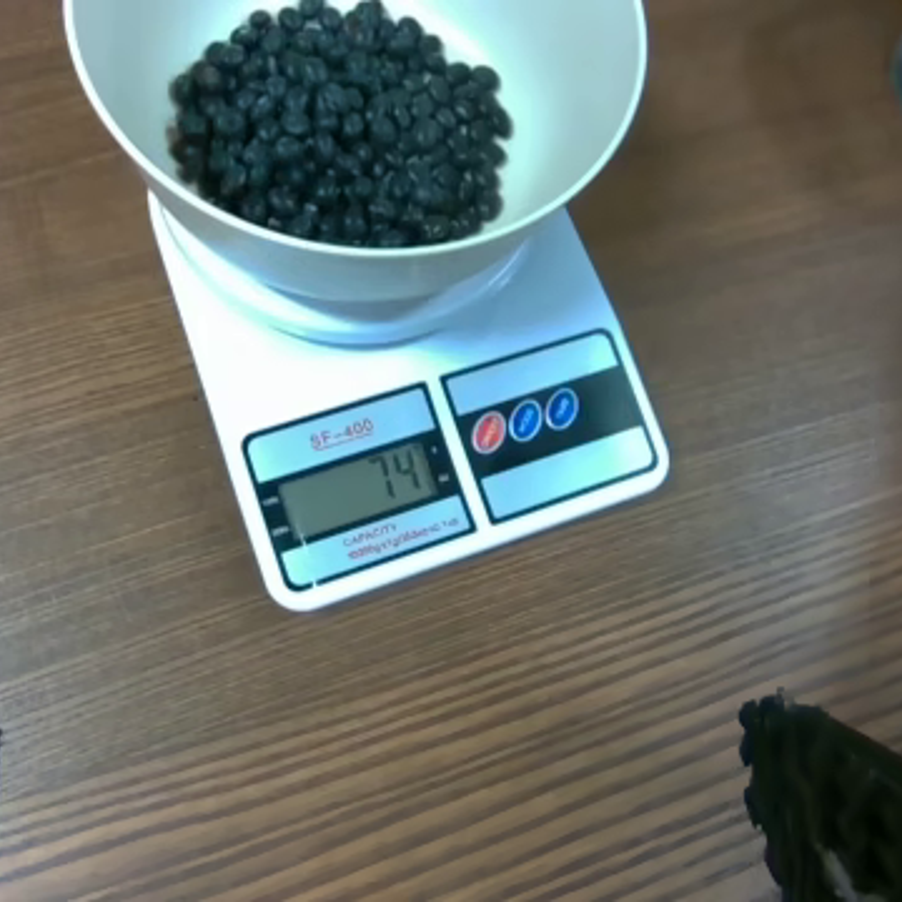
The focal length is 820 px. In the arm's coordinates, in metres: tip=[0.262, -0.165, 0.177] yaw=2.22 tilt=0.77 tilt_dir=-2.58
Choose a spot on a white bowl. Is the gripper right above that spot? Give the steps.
White bowl: at (565, 51)
Spot straight below the gripper: (336, 722)
Error right in the image ≈ 0.069 m
Error up in the image ≈ 0.220 m
Image right, in the arm's axes = (cos(yaw), sin(yaw)) = (cos(2.22), sin(2.22)) = (-0.605, 0.797)
Image up, in the arm's axes = (-sin(yaw), cos(yaw)) = (-0.797, -0.605)
Move = error right × image right + error up × image up = 0.069 × (-0.605, 0.797) + 0.220 × (-0.797, -0.605) = (-0.217, -0.078) m
Target = tip + move = (0.262, -0.165) + (-0.217, -0.078) = (0.045, -0.243) m
Length of the move = √((-0.217)² + (-0.078)²) = 0.231 m
Lined up (within 0.02 m)? 0.231 ≥ 0.02, so no
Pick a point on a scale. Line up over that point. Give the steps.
Scale: at (424, 447)
Spot straight below the gripper: (336, 722)
Error right in the image ≈ 0.027 m
Error up in the image ≈ 0.091 m
Image right, in the arm's axes = (cos(yaw), sin(yaw)) = (cos(2.22), sin(2.22)) = (-0.605, 0.797)
Image up, in the arm's axes = (-sin(yaw), cos(yaw)) = (-0.797, -0.605)
Move = error right × image right + error up × image up = 0.027 × (-0.605, 0.797) + 0.091 × (-0.797, -0.605) = (-0.089, -0.034) m
Target = tip + move = (0.262, -0.165) + (-0.089, -0.034) = (0.173, -0.199) m
Length of the move = √((-0.089)² + (-0.034)²) = 0.095 m
Lined up to begin with (within 0.02 m)? 0.095 ≥ 0.02, so no
